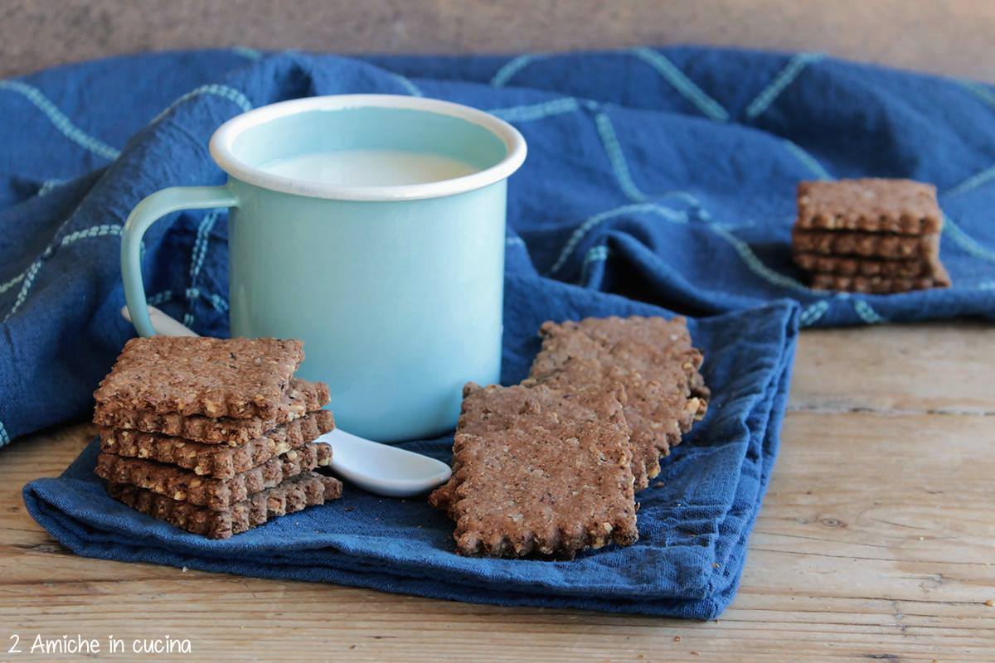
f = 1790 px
Let me check the distance from the white ceramic spoon located at x=354, y=449 to the light blue enamel mug located at x=360, y=247. Reply in plain English.
Answer:
distance from the white ceramic spoon located at x=354, y=449 to the light blue enamel mug located at x=360, y=247 is roughly 5.6 cm
Quick check: how far is the white mug rim located at x=365, y=193 from the spot at x=81, y=501? Reply in plain English.
Answer:
The white mug rim located at x=365, y=193 and the spot at x=81, y=501 sit about 10.8 cm from each other.
Q: distance between the spot at x=252, y=326 and the spot at x=478, y=223? Reply in plain English.
Answer:
Measured point to point, the spot at x=252, y=326 and the spot at x=478, y=223 are 7.0 cm apart.
Are the camera and the light blue enamel mug located at x=360, y=247 separated by more than 90 cm? True or false?
Answer:
false
What's the depth to the spot at x=478, y=223? Reply in plain English.
Answer:
The camera is separated from the spot at x=478, y=223 by 49.2 cm.
the white ceramic spoon located at x=354, y=449 vs the spot at x=891, y=308, which is further away
Reply in plain English.
Answer:
Of the white ceramic spoon located at x=354, y=449 and the spot at x=891, y=308, the one sitting further away is the spot at x=891, y=308.
Distance of the white mug rim located at x=365, y=193 from the lens? Reply in plain English.
Answer:
The depth at the white mug rim located at x=365, y=193 is 46.9 cm.
What is the distance between the camera and the spot at x=252, y=326? Reply in plain English.
Answer:
The range from the camera to the spot at x=252, y=326 is 50.1 cm.
